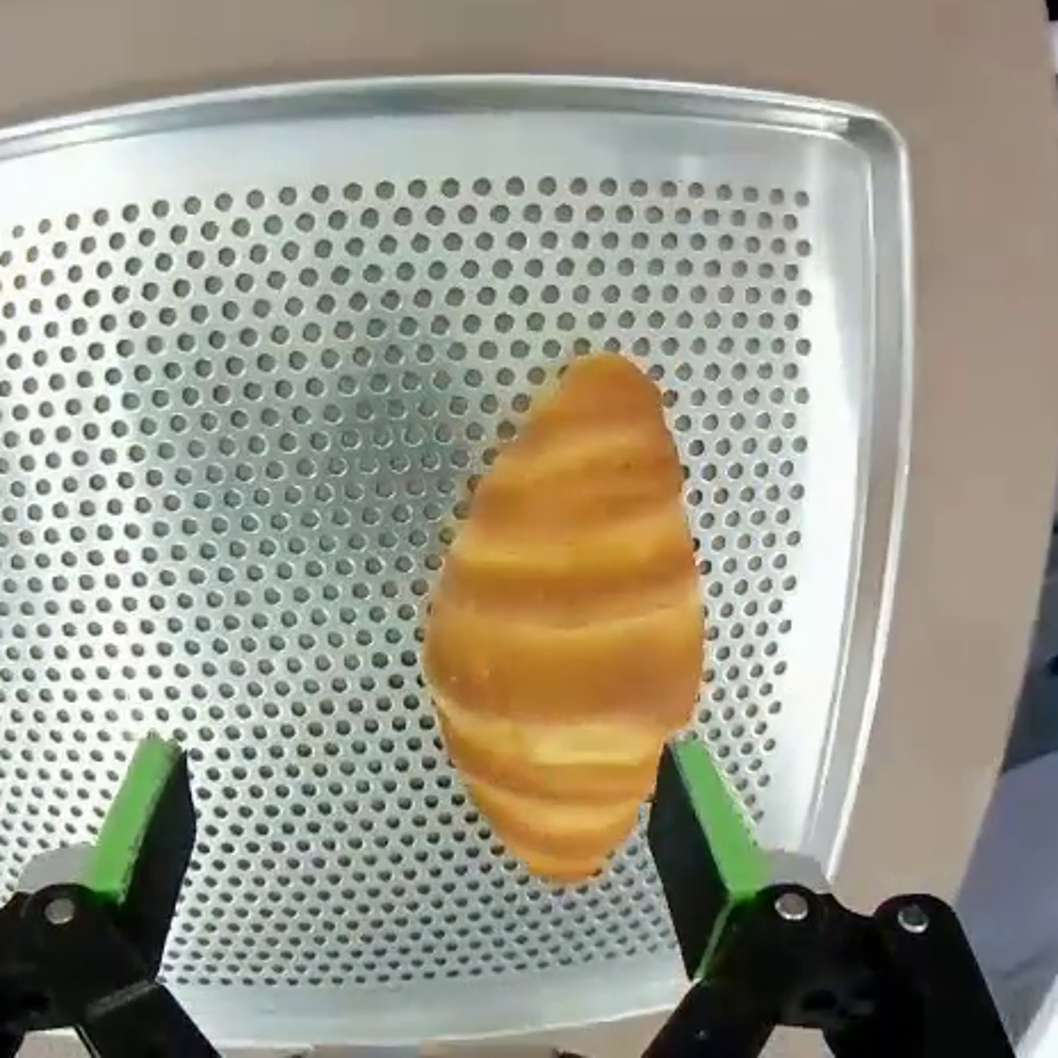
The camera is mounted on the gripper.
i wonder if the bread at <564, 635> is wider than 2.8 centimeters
yes
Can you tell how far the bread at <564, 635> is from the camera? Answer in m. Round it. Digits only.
0.18
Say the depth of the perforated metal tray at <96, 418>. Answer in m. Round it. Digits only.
0.21
